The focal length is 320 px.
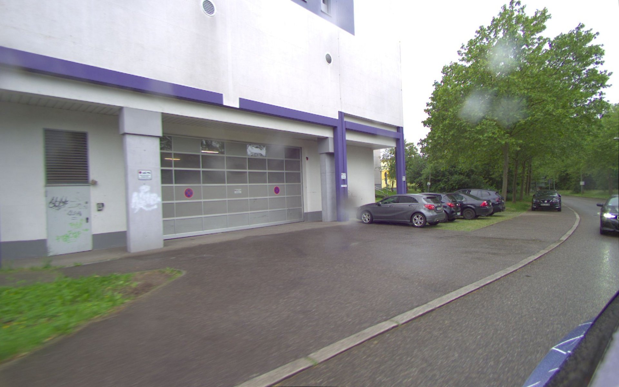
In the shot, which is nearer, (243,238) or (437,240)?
(437,240)

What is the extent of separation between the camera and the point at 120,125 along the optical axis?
33.2 feet

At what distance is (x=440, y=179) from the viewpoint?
40727 mm

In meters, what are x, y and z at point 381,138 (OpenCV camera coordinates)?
(4.92, -3.17, 20.72)

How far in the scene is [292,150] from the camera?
19.9 m

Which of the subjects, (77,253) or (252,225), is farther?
(252,225)

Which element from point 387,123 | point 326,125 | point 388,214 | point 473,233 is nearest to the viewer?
point 473,233

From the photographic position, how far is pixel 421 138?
27.9m

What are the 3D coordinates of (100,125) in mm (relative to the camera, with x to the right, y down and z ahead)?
(-7100, -2137, 11076)

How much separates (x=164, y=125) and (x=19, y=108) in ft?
14.0

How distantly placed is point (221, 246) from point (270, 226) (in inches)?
234

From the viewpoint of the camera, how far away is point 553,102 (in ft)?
65.3

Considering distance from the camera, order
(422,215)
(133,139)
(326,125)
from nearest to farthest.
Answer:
(133,139) → (422,215) → (326,125)

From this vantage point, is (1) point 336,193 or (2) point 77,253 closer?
(2) point 77,253

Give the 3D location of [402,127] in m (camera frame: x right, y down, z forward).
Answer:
(6.75, -4.18, 22.21)

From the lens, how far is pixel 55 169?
1020 cm

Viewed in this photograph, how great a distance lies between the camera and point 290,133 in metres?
16.5

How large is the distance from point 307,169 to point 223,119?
6943 millimetres

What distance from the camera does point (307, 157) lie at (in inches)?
722

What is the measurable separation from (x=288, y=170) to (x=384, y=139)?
7.31 meters

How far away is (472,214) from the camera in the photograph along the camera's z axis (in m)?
17.5

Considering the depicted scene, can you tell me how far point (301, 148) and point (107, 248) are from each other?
430 inches

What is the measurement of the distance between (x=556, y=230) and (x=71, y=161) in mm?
17690
